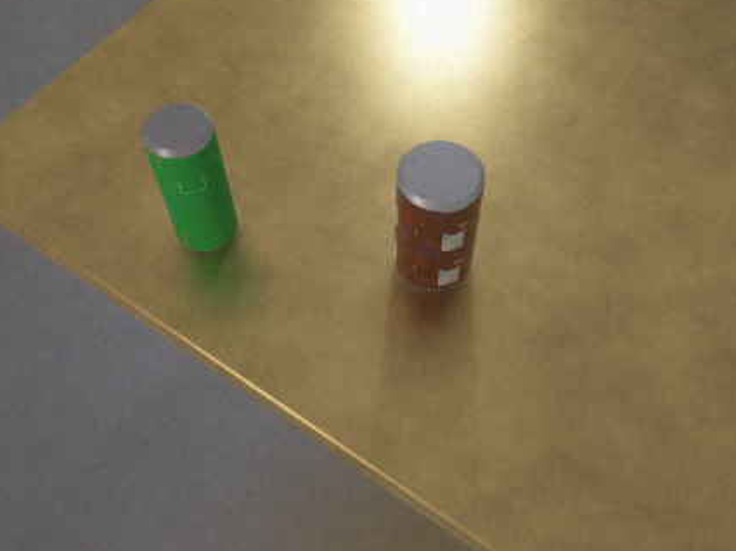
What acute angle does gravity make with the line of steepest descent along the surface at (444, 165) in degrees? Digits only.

90

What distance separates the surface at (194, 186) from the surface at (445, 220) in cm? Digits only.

19.4

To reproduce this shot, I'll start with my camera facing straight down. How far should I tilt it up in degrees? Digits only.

31

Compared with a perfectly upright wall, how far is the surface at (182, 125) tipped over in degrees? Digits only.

90

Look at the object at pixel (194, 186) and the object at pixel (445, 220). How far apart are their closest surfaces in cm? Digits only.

13.8

